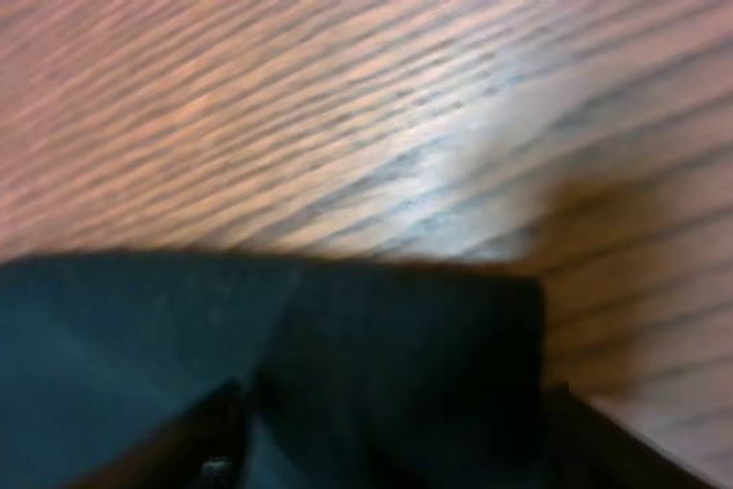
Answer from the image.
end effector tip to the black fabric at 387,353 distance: 0.015 m
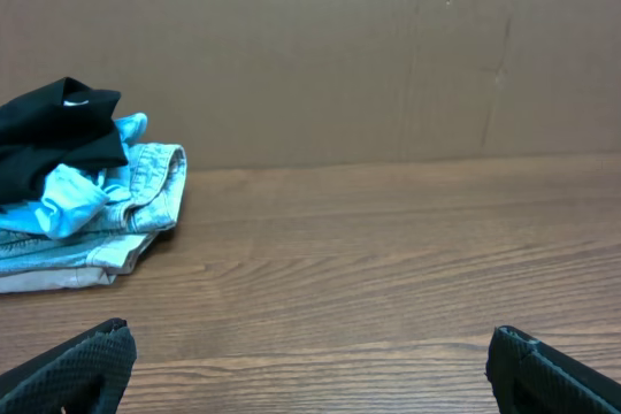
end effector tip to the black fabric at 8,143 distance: 0.400 m
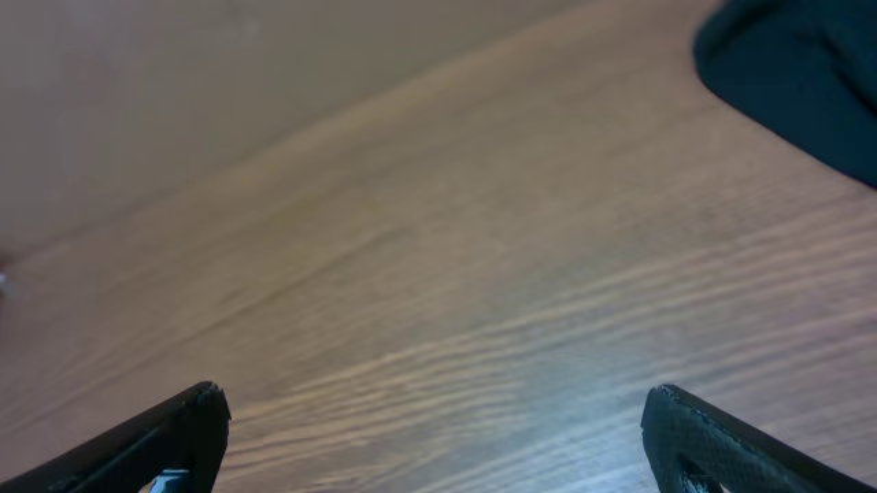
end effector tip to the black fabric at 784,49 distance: 0.408 m
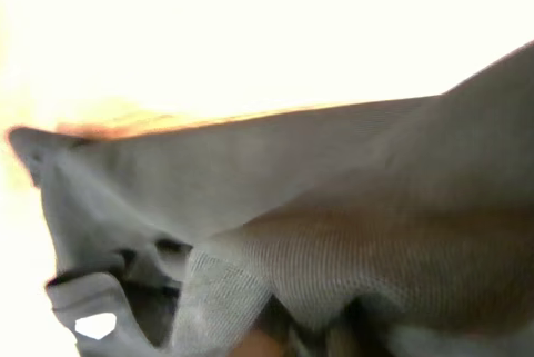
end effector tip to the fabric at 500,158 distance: 0.065 m
